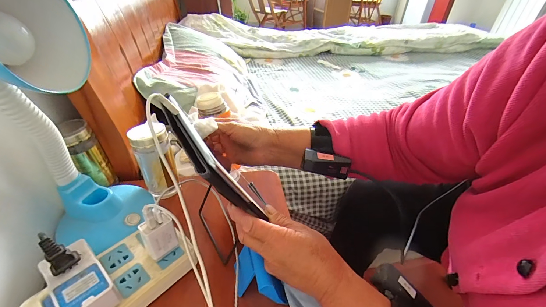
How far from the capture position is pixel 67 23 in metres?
0.266

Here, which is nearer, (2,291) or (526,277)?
(526,277)

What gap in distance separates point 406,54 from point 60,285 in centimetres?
161.2

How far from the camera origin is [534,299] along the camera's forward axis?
180 mm

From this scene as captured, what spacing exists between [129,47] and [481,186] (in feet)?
2.500

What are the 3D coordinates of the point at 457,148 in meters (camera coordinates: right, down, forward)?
(0.196, -0.006, 0.266)

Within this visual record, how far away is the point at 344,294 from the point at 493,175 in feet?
0.618

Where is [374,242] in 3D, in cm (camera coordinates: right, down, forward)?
(24.2, 21.1, 59.6)

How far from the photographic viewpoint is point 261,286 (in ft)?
0.962

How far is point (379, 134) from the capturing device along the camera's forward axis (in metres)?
0.369

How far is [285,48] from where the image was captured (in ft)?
4.396

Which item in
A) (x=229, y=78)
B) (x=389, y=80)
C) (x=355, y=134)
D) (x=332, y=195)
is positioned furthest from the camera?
(x=389, y=80)

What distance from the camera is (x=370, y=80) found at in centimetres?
115.8

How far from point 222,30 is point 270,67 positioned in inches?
16.84

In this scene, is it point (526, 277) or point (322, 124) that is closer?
point (526, 277)

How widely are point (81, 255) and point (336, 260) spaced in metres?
0.296

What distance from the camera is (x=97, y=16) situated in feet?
1.693

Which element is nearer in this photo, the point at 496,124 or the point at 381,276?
the point at 496,124

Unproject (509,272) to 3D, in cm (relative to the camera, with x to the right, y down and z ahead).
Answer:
(19.1, 9.6, 20.3)

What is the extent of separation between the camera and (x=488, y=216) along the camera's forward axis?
9.75 inches

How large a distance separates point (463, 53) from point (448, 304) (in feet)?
4.415

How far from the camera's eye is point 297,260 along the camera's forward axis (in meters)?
0.277

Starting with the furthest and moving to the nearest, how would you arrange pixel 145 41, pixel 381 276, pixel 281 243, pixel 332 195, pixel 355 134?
pixel 145 41 → pixel 332 195 → pixel 355 134 → pixel 381 276 → pixel 281 243
